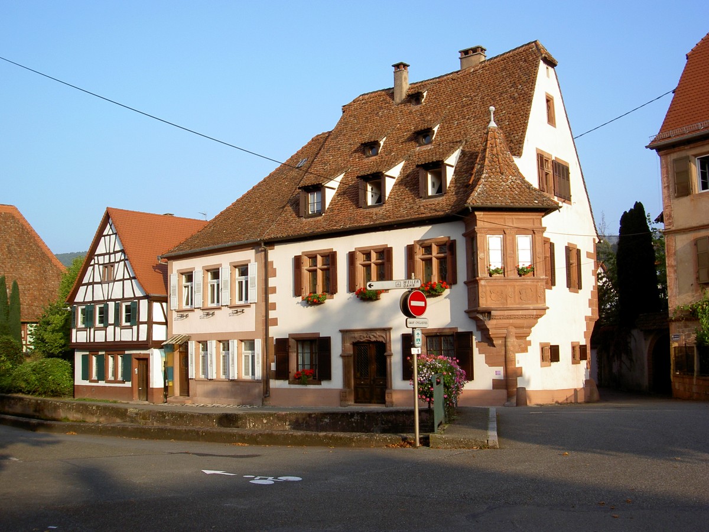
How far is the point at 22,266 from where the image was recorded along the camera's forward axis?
181ft

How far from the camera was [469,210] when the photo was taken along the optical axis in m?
22.5

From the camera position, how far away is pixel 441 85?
29.1 metres

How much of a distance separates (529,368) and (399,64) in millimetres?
13542

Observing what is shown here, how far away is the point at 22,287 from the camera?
178ft

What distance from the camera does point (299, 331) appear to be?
27359mm

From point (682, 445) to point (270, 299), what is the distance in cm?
1826

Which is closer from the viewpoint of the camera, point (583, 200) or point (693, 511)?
point (693, 511)

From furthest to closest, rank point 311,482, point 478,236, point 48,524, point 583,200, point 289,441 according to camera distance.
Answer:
point 583,200 > point 478,236 > point 289,441 > point 311,482 > point 48,524

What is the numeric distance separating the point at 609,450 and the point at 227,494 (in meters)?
6.04

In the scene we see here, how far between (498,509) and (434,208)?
16.7 meters

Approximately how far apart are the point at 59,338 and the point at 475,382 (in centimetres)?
2686

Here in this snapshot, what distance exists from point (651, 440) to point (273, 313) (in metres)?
17.4

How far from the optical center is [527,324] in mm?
22328

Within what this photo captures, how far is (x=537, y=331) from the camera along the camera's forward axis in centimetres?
2303

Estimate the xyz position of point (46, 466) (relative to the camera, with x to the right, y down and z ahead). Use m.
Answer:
(-4.76, 3.10, 11.98)

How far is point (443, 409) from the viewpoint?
1482cm

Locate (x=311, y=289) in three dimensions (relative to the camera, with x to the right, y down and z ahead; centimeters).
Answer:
(-151, 84, 2725)

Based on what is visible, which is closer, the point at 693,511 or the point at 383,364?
the point at 693,511

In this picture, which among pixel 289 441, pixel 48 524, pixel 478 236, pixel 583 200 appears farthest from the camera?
pixel 583 200

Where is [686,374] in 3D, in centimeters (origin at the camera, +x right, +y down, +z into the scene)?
(1079, 353, 2519)

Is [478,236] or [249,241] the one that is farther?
[249,241]

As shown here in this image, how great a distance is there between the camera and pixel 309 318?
27.1 meters
